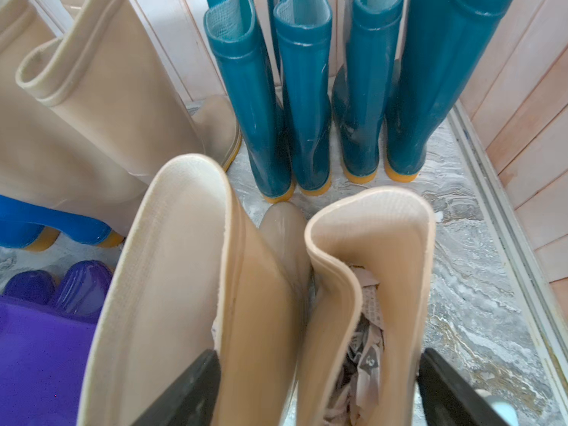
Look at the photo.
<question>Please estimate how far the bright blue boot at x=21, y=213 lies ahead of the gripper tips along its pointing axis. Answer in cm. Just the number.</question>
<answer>21.3</answer>
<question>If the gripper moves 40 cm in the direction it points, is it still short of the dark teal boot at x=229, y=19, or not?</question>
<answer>no</answer>
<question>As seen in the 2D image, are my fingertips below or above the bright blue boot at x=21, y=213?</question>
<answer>below</answer>
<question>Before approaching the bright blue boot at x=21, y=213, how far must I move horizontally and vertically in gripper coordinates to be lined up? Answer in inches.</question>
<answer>left by 14.3; down by 1.7</answer>
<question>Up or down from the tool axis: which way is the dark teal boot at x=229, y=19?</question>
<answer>up</answer>
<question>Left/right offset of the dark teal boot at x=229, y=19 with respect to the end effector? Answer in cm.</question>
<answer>left by 7.4</answer>
